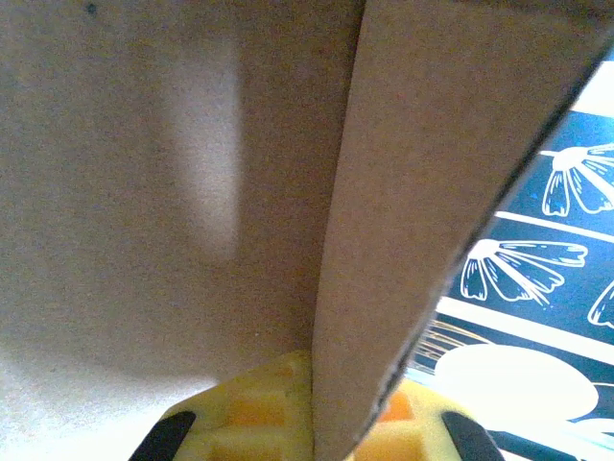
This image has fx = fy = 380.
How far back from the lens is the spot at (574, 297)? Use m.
around 0.47 meters
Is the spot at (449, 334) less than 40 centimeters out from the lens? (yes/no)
no
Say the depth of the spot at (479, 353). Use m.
around 0.63 meters
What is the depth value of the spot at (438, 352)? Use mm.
around 672 millimeters
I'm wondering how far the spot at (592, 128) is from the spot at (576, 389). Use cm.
around 48 centimeters
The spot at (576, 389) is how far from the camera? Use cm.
around 61 centimeters
